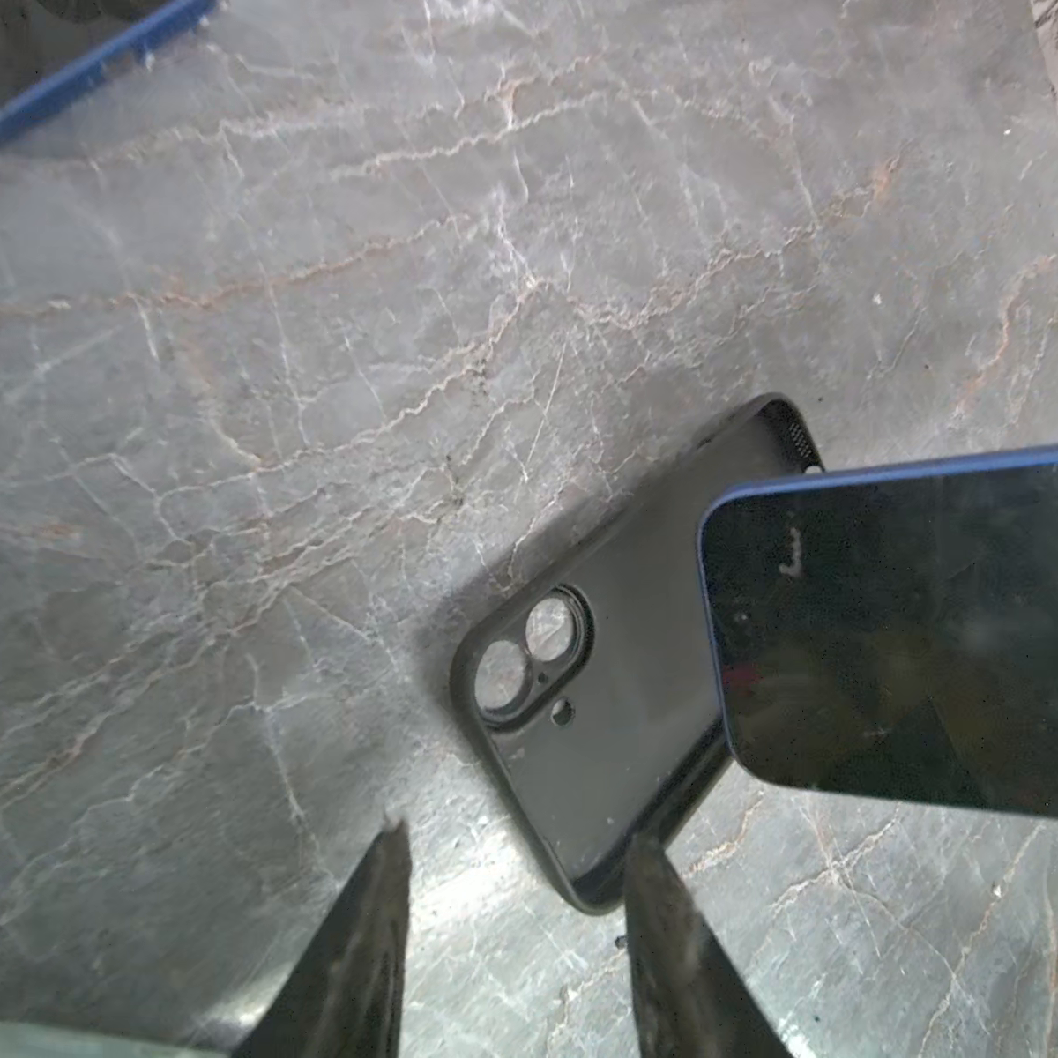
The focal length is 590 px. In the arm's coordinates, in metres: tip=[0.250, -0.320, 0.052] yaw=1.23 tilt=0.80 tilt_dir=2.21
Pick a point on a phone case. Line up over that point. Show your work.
Phone case: pixel (605, 733)
Where the gripper would land: (414, 799)
Gap right in the picture ≈ 0.053 m
Gap up in the picture ≈ 0.009 m
Picture right, in the arm's axes = (cos(yaw), sin(yaw)) = (cos(1.23), sin(1.23)) = (0.334, 0.942)
Picture up, in the arm's axes = (-sin(yaw), cos(yaw)) = (-0.942, 0.334)
Move = gap right * picture right + gap up * picture up = 0.053 * (0.334, 0.942) + 0.009 * (-0.942, 0.334) = (0.009, 0.053) m
New position = tip + move = (0.250, -0.320) + (0.009, 0.053) = (0.259, -0.267) m
Length of the move = sqrt(0.009^2 + 0.053^2) = 0.054 m
Already lined up (within 0.02 m)? 0.054 >= 0.02, so no
